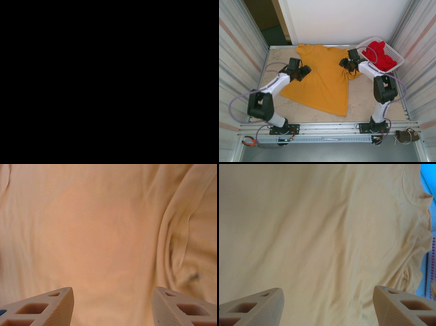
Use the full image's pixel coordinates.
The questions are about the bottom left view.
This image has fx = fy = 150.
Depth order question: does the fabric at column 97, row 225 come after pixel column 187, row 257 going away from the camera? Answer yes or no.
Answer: Yes.
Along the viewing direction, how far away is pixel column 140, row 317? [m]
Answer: 0.189
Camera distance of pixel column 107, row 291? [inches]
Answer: 8.4
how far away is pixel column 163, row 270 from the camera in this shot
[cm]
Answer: 17.2
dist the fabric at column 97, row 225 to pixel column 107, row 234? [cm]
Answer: 2.3
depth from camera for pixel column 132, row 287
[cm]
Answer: 19.3
